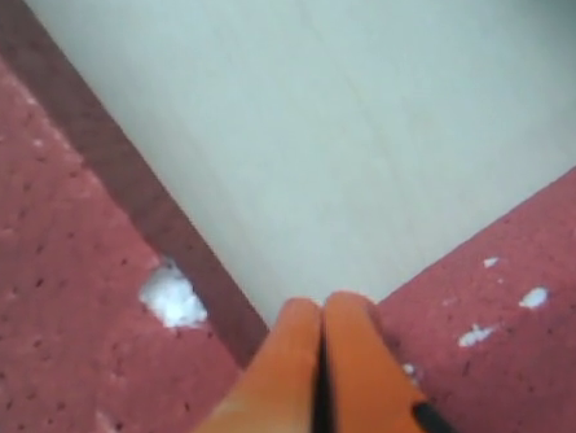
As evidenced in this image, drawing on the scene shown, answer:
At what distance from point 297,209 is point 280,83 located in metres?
0.030

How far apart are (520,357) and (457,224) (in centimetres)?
4.8

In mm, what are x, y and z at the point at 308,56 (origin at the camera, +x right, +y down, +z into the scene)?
(5, -38, 149)

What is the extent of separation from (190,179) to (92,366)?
0.055 meters

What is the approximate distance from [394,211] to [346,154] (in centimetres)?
1.8

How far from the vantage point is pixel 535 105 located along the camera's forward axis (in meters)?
0.154

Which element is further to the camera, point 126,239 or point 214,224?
point 214,224

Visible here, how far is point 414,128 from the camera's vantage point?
0.153 m

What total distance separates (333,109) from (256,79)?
19 millimetres

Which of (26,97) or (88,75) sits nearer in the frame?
(26,97)

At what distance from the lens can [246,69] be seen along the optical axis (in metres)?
0.149

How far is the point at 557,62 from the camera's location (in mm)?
153

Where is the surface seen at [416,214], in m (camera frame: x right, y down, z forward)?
(0.032, 0.000, 0.156)

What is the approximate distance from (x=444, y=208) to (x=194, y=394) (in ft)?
0.254

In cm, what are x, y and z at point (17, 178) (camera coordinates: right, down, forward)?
(-4.3, -0.6, 10.6)

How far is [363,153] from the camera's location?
0.154 metres

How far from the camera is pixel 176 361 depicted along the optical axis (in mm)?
111

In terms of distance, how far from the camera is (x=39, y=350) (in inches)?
4.34

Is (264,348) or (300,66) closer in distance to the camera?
(264,348)

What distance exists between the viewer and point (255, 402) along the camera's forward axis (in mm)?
82

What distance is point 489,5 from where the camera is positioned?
150 millimetres
